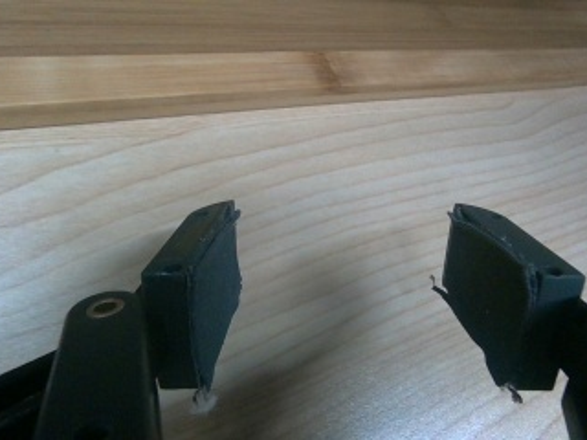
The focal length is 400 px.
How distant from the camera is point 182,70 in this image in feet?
0.461

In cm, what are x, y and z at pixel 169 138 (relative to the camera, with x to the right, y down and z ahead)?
(-4.2, -2.8, 13.7)

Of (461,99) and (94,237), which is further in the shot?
(461,99)

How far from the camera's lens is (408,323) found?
0.409 ft

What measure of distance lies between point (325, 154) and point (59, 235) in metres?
0.091

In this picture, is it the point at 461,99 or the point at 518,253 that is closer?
the point at 518,253

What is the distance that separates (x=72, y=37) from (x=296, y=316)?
12.4 cm

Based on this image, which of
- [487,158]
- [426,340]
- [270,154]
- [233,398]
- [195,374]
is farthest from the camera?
[487,158]

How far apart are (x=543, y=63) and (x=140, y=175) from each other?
0.211 metres

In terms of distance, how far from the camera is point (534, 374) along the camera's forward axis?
0.074 m

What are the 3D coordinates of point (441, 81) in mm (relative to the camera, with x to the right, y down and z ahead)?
(67, -63, 177)

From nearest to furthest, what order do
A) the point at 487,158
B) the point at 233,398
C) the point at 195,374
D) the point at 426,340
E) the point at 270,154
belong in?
the point at 195,374 → the point at 233,398 → the point at 426,340 → the point at 270,154 → the point at 487,158

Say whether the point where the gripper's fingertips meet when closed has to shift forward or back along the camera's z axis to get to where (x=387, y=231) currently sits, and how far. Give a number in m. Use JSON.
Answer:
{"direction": "forward", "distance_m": 0.027}

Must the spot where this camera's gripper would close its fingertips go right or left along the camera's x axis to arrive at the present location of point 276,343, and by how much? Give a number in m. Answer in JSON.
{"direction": "left", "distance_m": 0.018}

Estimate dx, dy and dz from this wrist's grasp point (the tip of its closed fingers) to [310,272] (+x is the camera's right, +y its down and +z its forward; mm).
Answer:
(-8, 9, 12)

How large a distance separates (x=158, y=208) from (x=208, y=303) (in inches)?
2.25

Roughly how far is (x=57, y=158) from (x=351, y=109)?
109mm

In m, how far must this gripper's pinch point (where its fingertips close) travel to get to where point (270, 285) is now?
0.024

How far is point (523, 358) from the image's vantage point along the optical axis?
0.073 meters

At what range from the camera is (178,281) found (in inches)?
2.67

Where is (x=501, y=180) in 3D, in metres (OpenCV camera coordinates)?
(0.090, -0.017, 0.168)

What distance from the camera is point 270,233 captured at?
0.422 feet

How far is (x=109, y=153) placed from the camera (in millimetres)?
129

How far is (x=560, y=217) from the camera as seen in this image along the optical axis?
16.6cm

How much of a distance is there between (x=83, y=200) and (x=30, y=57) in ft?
0.167

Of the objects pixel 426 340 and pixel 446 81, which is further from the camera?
pixel 446 81

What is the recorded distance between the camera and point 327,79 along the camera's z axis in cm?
15.8
